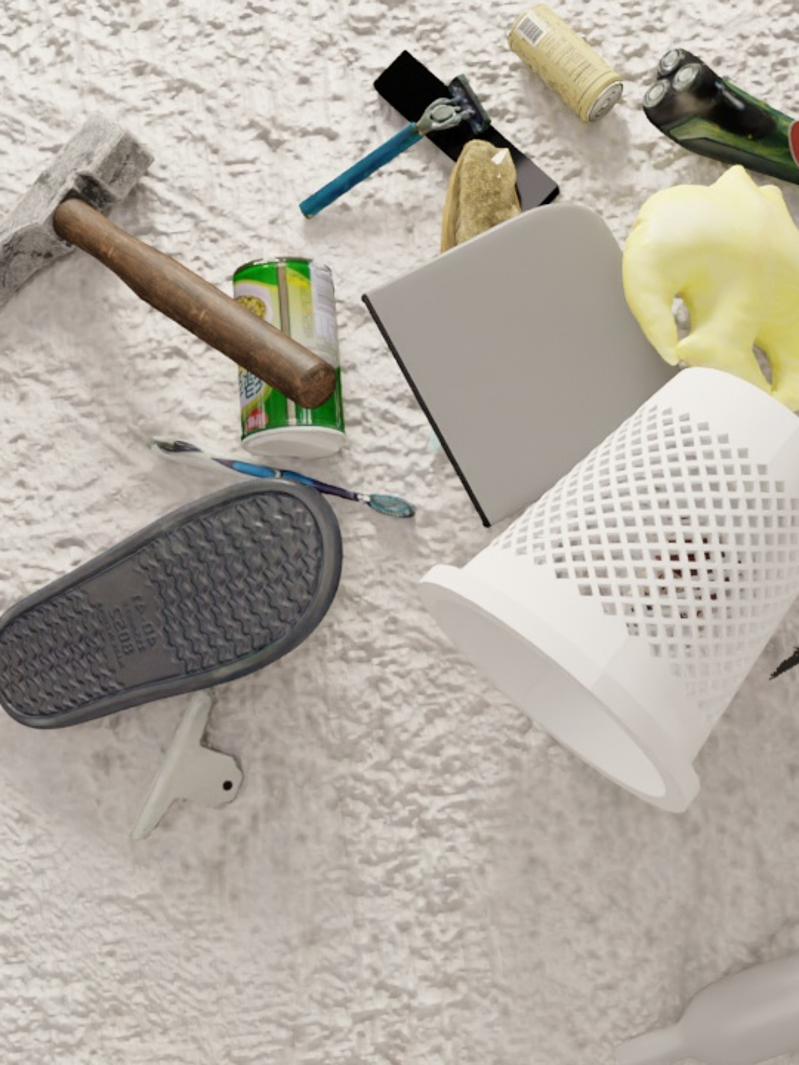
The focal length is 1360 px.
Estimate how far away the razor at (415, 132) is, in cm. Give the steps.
Edges: (307, 218), (471, 85)
True size across the view ≈ 14.3 cm
Apparent size = √((471 − 307)² + (218 − 85)²) = 211 px
Depth = focal length × true size ÷ apparent size = 1360 × 14.3 ÷ 211 = 92.2 cm
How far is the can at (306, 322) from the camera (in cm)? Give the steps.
Edges: (282, 257), (295, 458)
True size across the view ≈ 13.1 cm
Apparent size = √((295 − 282)² + (458 − 257)²) = 201 px
Depth = focal length × true size ÷ apparent size = 1360 × 13.1 ÷ 201 = 88.6 cm
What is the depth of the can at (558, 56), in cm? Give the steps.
Edges: (519, 17), (611, 109)
True size across the view ≈ 8.9 cm
Apparent size = √((611 − 519)² + (109 − 17)²) = 130 px
Depth = focal length × true size ÷ apparent size = 1360 × 8.9 ÷ 130 = 93.1 cm
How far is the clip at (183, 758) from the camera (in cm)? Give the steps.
Edges: (208, 690), (144, 838)
True size across the view ≈ 10.3 cm
Apparent size = √((208 − 144)² + (838 − 690)²) = 161 px
Depth = focal length × true size ÷ apparent size = 1360 × 10.3 ÷ 161 = 87.0 cm
